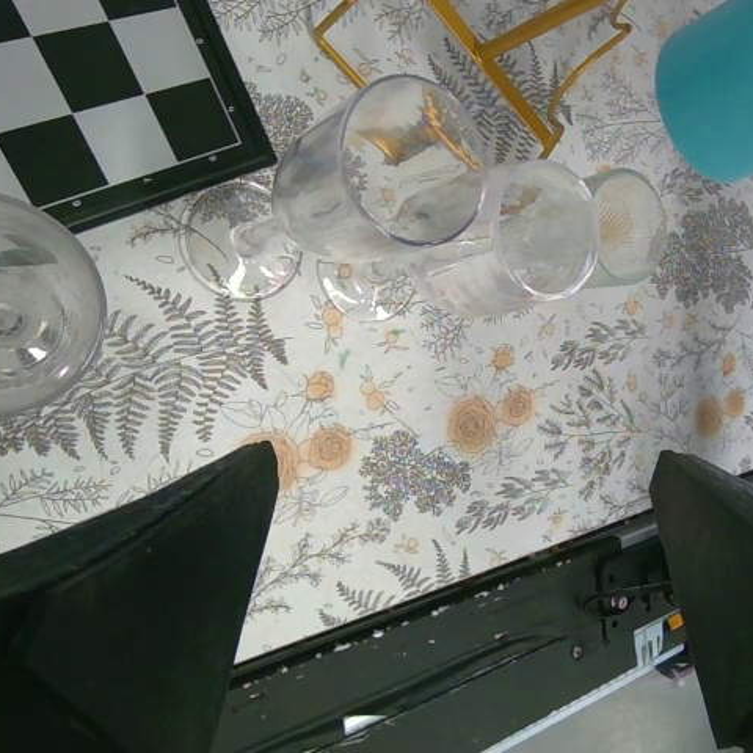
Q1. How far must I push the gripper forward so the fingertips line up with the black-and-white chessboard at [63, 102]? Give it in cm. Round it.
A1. 23 cm.

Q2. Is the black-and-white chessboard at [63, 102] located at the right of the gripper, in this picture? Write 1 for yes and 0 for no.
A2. 0

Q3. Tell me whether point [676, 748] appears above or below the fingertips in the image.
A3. Below.

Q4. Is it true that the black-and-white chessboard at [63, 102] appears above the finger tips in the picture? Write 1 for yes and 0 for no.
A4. 1.

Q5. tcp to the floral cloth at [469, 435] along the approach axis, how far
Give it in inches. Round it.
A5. 8 in.

